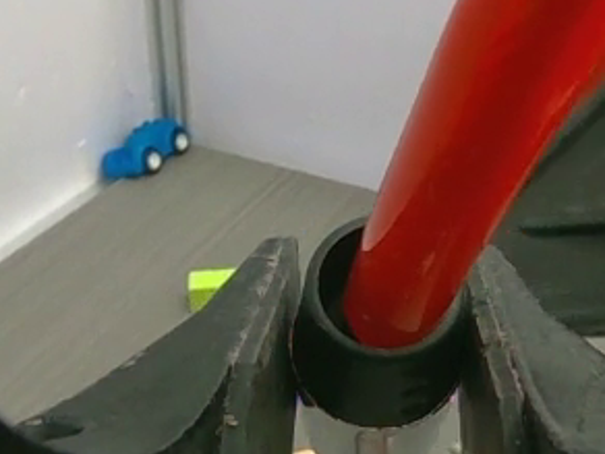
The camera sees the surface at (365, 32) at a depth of 86.7 centimetres.
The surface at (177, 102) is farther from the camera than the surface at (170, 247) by 18.0 centimetres.
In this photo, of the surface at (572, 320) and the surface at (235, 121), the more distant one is the surface at (235, 121).
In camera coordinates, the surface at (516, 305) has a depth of 10.8 centimetres.
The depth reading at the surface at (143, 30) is 95.8 centimetres.
